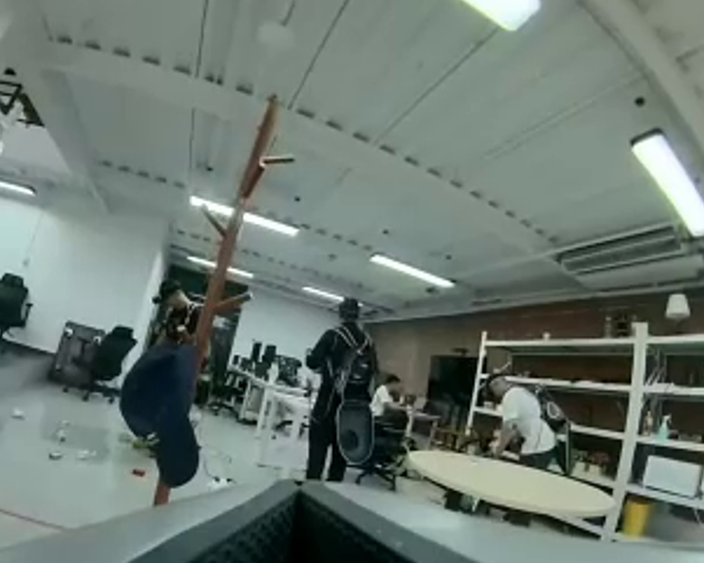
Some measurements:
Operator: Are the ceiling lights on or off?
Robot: On
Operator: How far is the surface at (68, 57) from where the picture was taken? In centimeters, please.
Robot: 183
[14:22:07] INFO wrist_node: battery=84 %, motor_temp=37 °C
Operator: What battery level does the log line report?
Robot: 84 %
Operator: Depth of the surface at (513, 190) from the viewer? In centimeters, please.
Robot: 298
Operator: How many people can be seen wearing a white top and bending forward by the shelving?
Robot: There is one person bending forward there.
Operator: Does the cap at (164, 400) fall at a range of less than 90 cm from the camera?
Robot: Yes
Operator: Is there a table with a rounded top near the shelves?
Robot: Yes, a pale one.
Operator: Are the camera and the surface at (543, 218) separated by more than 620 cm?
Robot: No
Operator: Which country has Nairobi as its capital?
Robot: Kenya
